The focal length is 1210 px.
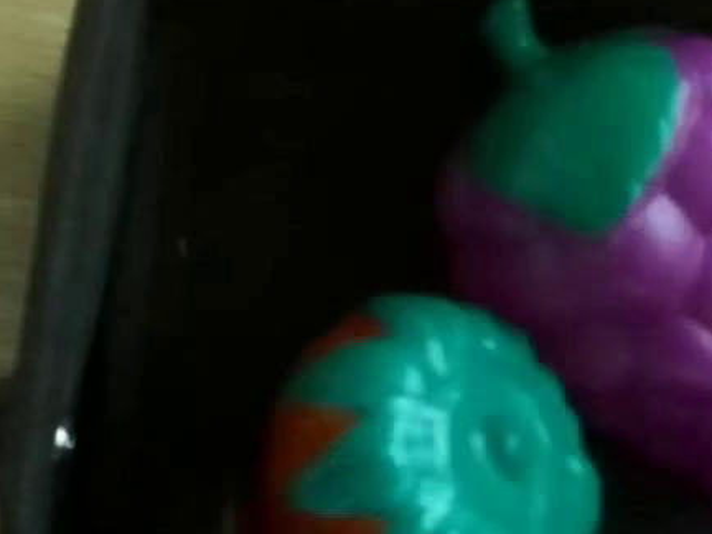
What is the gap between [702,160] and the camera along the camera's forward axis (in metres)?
0.149

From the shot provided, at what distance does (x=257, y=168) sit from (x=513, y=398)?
0.064 metres

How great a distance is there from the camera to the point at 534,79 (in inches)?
6.29

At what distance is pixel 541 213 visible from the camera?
0.154 metres

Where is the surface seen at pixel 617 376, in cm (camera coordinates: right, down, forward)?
(3.4, 1.5, 15.9)

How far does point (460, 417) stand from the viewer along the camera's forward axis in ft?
0.470

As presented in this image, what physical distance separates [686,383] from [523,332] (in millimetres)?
22

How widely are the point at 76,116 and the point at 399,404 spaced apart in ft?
0.158

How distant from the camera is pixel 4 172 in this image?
190 millimetres

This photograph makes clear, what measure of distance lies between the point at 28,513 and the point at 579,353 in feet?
0.241

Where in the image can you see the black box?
(94, 160)

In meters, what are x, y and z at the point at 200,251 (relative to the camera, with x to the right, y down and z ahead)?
(-0.024, -0.002, 0.190)

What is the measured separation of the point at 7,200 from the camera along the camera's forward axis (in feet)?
0.623

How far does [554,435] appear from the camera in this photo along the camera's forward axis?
0.495ft

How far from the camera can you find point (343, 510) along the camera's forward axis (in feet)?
0.445
